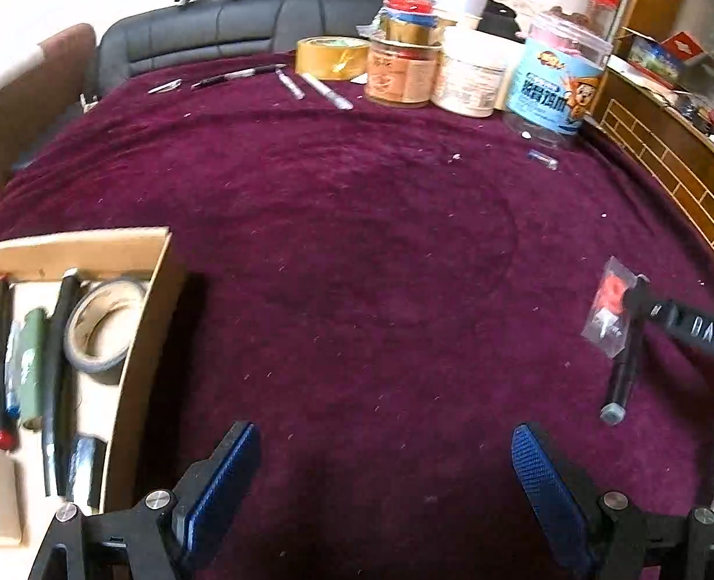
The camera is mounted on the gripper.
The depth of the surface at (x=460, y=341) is 18.3 centimetres.
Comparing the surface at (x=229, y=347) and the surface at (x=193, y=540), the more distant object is the surface at (x=229, y=347).
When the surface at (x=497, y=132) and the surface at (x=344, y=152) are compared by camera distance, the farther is the surface at (x=497, y=132).
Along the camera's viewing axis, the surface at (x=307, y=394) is 15.8 centimetres out.
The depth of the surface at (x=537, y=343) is 18.6 centimetres.
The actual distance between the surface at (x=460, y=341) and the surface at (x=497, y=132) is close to 30.2 centimetres.
